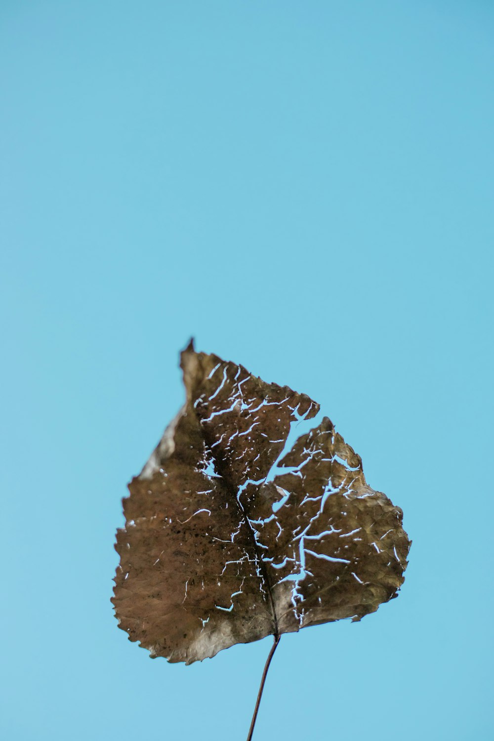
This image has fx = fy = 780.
What's the distance from my viewpoint to the decaying leaf tissue at (250, 521) (mm)? No need to be exact.
=> 195 millimeters
What's the distance from my viewpoint to the surface at (240, 423) (mm)? No need to be exact.
=> 188 millimeters
What's the distance from my viewpoint to the surface at (339, 570) (mm)? No need to be exact.
=> 199 millimeters
What's the distance from my viewpoint to the surface at (225, 630) (mm)? No need to be exact.
=> 196 millimeters
What's the distance from my viewpoint to the surface at (310, 443) (mm)? No need to be exact.
=> 198 millimeters
How far from the decaying leaf tissue at (250, 521) is the surface at (339, 570) (mm)? No need to be exact.
=> 27 millimeters
Tell me how far it is between the surface at (225, 630) and the surface at (310, 443). Answer in mm. No need to be exact.
=> 51 millimeters
